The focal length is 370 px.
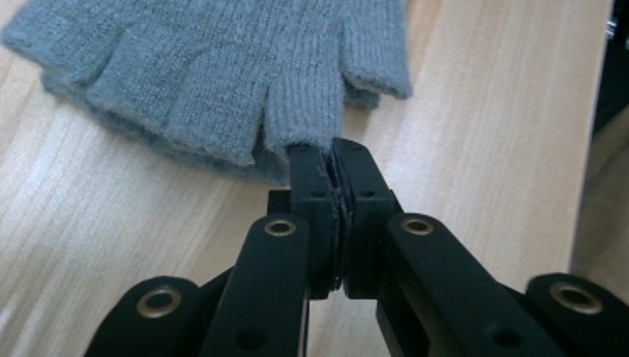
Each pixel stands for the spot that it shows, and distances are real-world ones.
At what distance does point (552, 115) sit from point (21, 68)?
214 millimetres

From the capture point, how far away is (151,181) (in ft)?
0.414

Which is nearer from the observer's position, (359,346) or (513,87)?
(359,346)

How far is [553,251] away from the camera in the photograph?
14.8 centimetres

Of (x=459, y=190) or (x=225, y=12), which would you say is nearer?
(x=225, y=12)

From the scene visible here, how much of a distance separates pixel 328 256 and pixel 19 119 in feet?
0.393

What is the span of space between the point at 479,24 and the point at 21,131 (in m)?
0.191

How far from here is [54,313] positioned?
0.111 meters

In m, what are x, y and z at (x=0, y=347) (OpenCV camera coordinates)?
(-0.095, 0.051, 0.107)

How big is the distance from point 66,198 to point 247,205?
0.200 feet

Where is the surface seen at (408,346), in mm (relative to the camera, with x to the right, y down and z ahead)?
(18, 32, 70)

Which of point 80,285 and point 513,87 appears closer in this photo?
point 80,285

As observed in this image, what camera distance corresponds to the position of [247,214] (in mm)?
130

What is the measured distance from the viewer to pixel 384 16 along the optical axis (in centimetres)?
13.7

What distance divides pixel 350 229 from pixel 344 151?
2.5cm

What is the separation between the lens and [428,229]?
0.249 ft

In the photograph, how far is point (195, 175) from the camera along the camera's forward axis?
129 mm

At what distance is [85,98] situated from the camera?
0.125 metres

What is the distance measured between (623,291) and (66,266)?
23.8 cm

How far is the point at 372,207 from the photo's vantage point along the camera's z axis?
8.2 cm

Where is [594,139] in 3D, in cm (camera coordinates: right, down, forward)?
(16.4, -2.3, 22.0)
